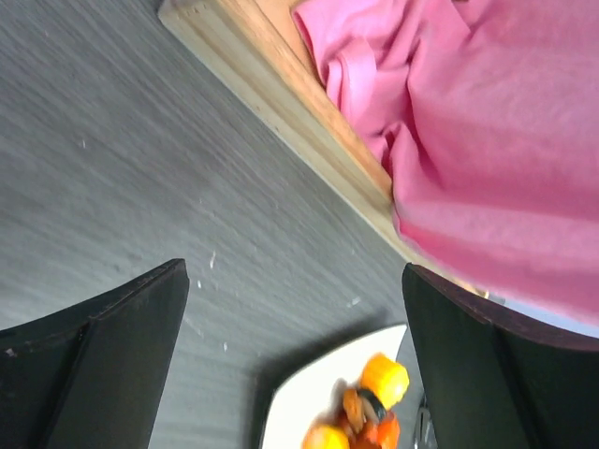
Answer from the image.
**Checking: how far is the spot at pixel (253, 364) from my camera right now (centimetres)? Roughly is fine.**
around 28 centimetres

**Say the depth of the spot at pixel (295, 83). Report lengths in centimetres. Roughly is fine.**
around 19 centimetres

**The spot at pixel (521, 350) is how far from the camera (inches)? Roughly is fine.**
around 3 inches

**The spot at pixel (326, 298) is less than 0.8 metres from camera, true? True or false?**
true

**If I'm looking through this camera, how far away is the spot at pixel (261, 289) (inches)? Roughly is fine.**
around 11 inches

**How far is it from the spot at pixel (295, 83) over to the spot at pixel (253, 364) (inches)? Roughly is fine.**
around 8 inches

